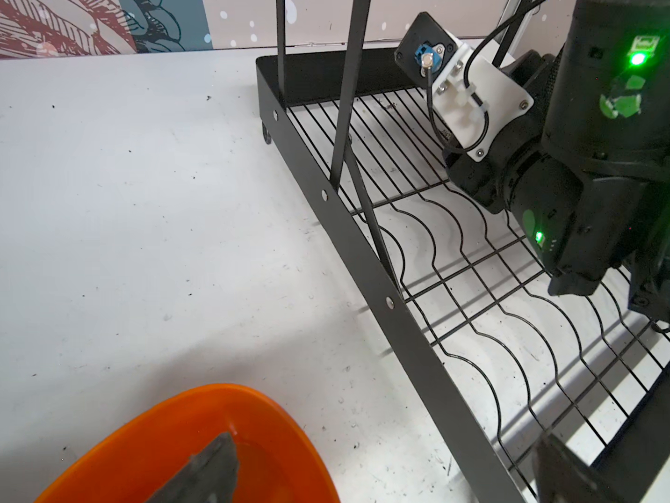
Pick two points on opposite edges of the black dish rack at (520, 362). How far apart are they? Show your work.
True size ≈ 42.7 cm
Opposite edges: (258, 90), (648, 487)
Apparent size = √((648 − 258)² + (487 − 90)²) = 557 px
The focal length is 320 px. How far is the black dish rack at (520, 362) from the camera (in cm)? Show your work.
Distance from the camera = focal length × true size ÷ apparent size = 320 × 42.7 ÷ 557 = 24.5 cm
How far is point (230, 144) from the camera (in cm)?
32.3
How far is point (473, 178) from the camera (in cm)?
25.3
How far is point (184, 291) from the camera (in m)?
0.239
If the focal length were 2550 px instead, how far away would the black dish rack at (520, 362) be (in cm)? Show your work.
Distance from the camera = focal length × true size ÷ apparent size = 2550 × 42.7 ÷ 557 = 195.5 cm
